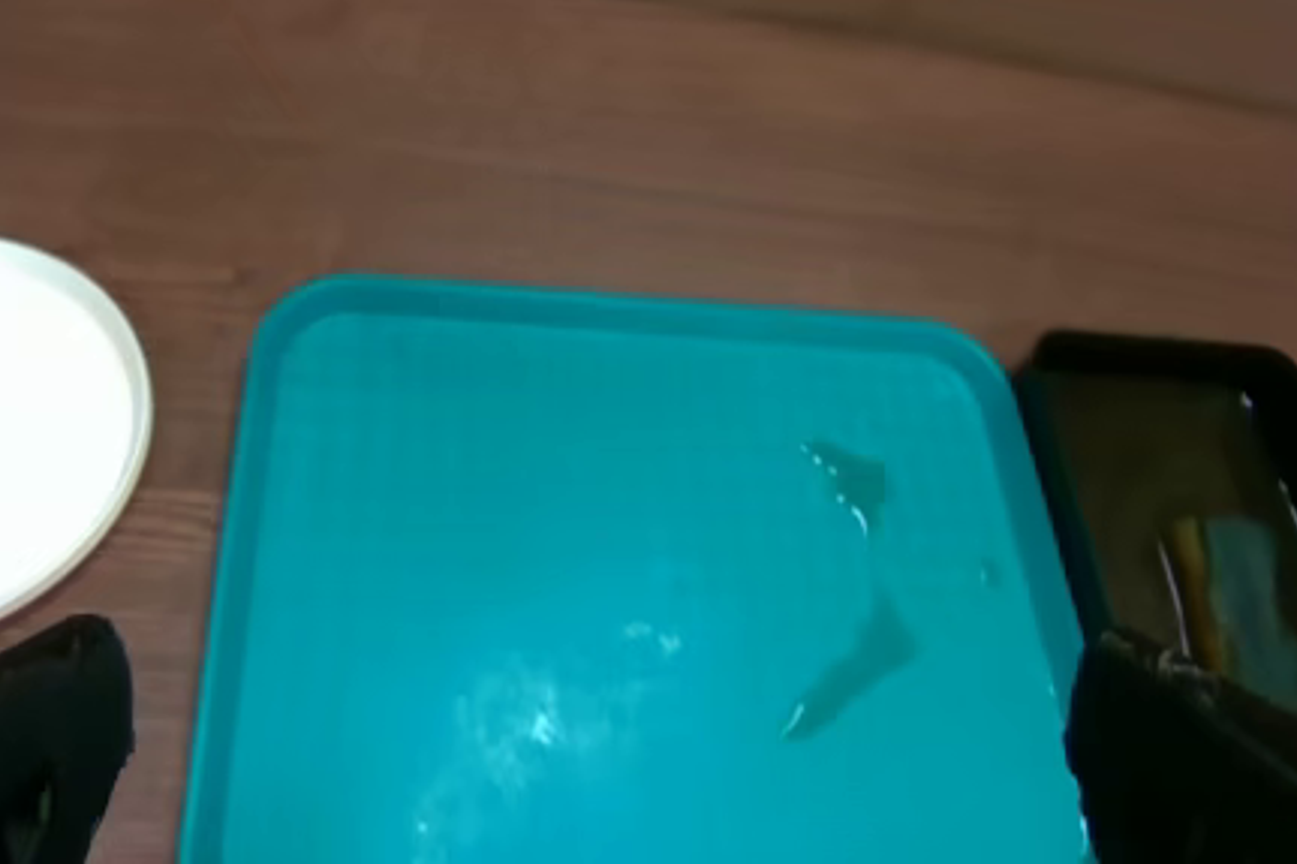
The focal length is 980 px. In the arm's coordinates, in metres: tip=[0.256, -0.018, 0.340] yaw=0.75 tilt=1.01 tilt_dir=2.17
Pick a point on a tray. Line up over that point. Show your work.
Tray: pixel (534, 504)
Where the gripper would land: (388, 845)
Error right in the image ≈ 0.051 m
Error up in the image ≈ 0.147 m
Image right, in the arm's axes = (cos(yaw), sin(yaw)) = (cos(0.75), sin(0.75)) = (0.732, 0.682)
Image up, in the arm's axes = (-sin(yaw), cos(yaw)) = (-0.682, 0.732)
Move = error right · image right + error up · image up = 0.051 · (0.732, 0.682) + 0.147 · (-0.682, 0.732) = (-0.063, 0.142) m
Goal = tip + move = (0.256, -0.018) + (-0.063, 0.142) = (0.193, 0.124) m
Length of the move = √((-0.063)² + 0.142²) = 0.155 m
Lined up before moving (within 0.02 m)? 0.155 ≥ 0.02, so no
